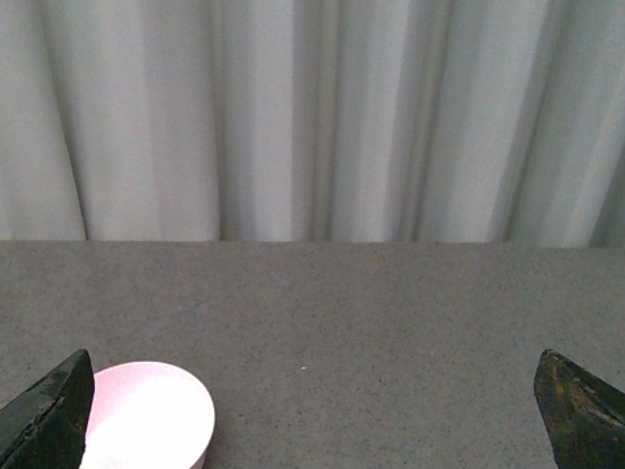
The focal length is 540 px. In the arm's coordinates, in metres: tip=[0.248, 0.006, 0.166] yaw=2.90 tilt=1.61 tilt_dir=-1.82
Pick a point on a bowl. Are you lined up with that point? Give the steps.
Bowl: at (144, 437)
Going straight down, the gripper lands: below the picture
Gap right in the picture ≈ -0.109 m
Gap up in the picture ≈ 0.234 m
Picture right, in the arm's axes = (cos(yaw), sin(yaw)) = (cos(2.90), sin(2.90)) = (-0.971, 0.239)
Picture up, in the arm's axes = (-sin(yaw), cos(yaw)) = (-0.239, -0.971)
Move = gap right · picture right + gap up · picture up = -0.109 · (-0.971, 0.239) + 0.234 · (-0.239, -0.971) = (0.050, -0.253) m
Goal = tip + move = (0.248, 0.006) + (0.050, -0.253) = (0.298, -0.247) m
Distance to move = √(0.050² + (-0.253)²) = 0.258 m
Lined up (within 0.02 m)? 0.258 ≥ 0.02, so no
